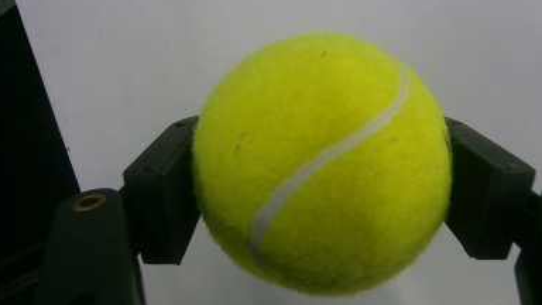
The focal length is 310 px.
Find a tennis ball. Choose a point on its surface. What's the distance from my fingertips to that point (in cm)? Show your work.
Where the fingertips would meet: at (315, 158), depth: about 11.2 cm
Tennis ball: at (322, 156), depth: about 6.4 cm
Forward = object depth - fingertip depth = 6.4 - 11.2 = -4.8 cm
Right of the fingertips: about -0.2 cm
Down from the fingertips: about -0.3 cm
Distance = sqrt(forward^2 + right^2 + down^2) = sqrt((-4.8)^2 + (-0.2)^2 + (-0.3)^2) = 4.8 cm
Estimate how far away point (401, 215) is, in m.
0.065
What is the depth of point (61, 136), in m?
0.209
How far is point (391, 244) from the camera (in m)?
0.065
